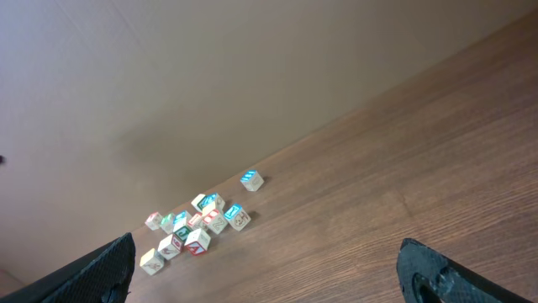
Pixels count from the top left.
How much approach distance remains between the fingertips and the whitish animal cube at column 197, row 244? Something like 28.5 centimetres.
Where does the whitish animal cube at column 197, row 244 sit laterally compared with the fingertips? About 12.0 centimetres left.
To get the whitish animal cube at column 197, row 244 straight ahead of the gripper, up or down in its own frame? Go down.
